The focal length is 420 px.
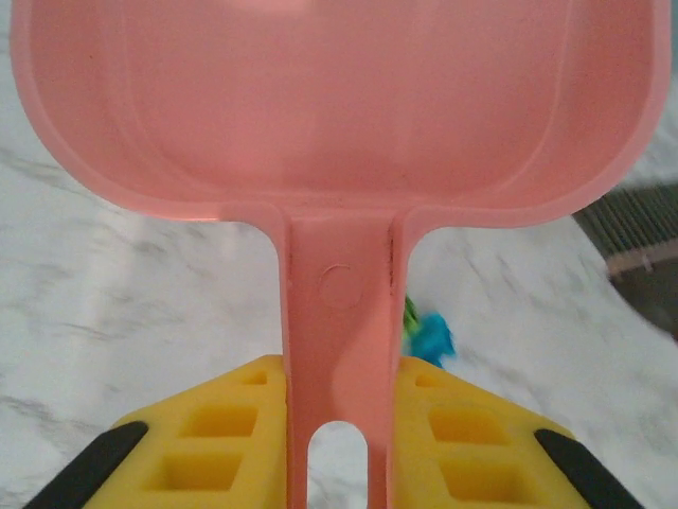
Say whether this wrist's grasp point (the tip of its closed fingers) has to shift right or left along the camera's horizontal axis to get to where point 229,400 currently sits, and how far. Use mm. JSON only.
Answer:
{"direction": "left", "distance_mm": 20}

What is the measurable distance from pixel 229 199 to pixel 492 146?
0.243 ft

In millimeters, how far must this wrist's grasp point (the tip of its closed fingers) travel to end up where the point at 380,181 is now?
55

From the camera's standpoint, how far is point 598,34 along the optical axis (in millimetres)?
103

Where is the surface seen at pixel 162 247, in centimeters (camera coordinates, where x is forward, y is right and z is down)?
(31.9, -13.5, -0.4)

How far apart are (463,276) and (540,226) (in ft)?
0.376

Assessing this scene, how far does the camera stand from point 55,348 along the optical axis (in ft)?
0.922

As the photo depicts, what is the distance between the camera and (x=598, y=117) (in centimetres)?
9.9

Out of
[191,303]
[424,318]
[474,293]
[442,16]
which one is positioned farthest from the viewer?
[474,293]

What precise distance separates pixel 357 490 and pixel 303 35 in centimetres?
31.1

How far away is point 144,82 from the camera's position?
0.374 feet

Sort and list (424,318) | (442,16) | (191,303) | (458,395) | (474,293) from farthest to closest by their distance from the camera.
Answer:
(474,293)
(424,318)
(191,303)
(442,16)
(458,395)

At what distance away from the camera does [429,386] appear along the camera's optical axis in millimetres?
80

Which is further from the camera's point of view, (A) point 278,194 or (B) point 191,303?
(B) point 191,303

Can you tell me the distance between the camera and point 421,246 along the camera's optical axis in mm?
383

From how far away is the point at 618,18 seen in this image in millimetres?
98

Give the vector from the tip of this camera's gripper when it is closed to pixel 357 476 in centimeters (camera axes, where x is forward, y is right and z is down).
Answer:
(21.8, 1.4, 14.0)

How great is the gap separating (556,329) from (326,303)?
0.386 metres

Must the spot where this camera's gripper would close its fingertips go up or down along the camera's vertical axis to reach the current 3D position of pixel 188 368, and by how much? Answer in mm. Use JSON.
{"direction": "down", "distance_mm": 55}

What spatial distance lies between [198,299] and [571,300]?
356mm

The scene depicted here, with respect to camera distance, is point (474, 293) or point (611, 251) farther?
point (474, 293)

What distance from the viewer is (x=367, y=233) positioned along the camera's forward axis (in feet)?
0.281

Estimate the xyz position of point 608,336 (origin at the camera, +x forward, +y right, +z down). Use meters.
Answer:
(0.416, 0.274, 0.085)

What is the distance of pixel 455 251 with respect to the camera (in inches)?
15.43

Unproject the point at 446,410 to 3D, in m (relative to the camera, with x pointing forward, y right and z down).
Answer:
(0.073, 0.019, 0.028)

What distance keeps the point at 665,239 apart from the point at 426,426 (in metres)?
0.277

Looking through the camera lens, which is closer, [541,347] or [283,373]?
[283,373]
